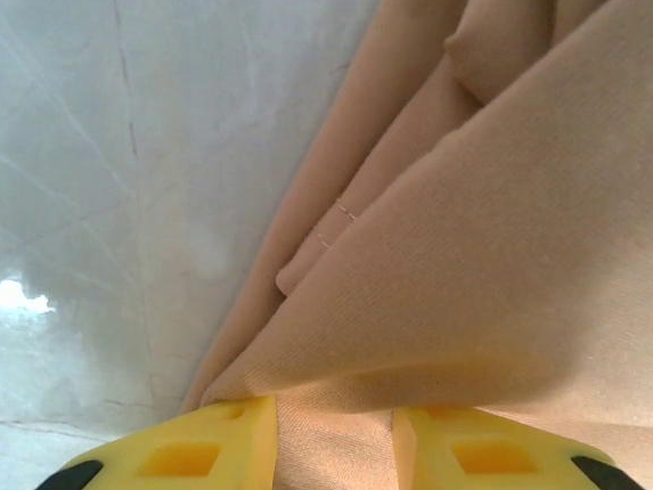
In this image, the depth of the spot at pixel (508, 122) is roughly 0.057 m.
The spot at pixel (612, 332) appears at a camera distance of 0.068 m.
As the crow flies, the spot at pixel (407, 261) to the spot at pixel (508, 122) is 0.023 m.
The estimated depth of the spot at pixel (407, 261) from the camera is 0.063 m.
